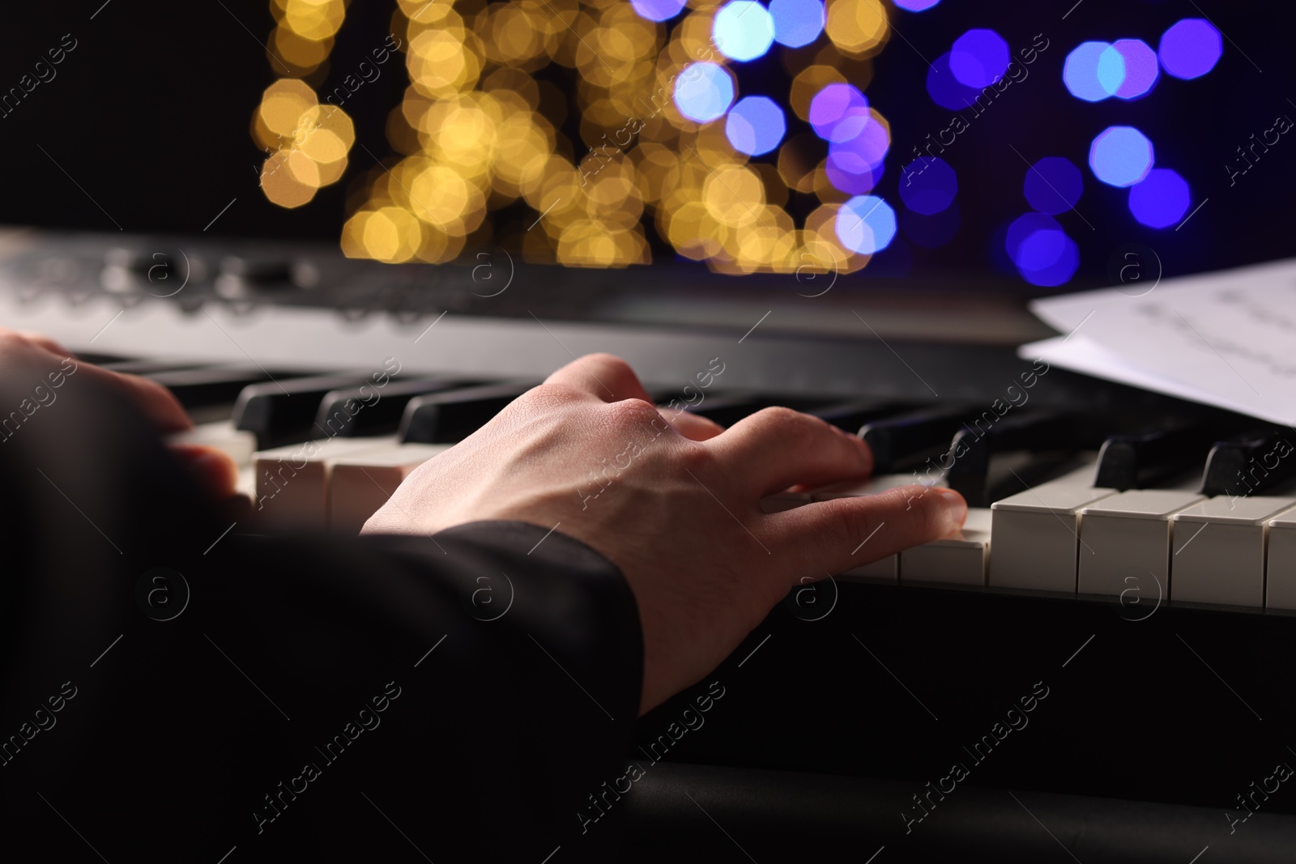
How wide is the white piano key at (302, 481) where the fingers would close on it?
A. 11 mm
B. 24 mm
B. 24 mm
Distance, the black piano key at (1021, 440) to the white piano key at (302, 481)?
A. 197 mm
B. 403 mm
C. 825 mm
A. 197 mm
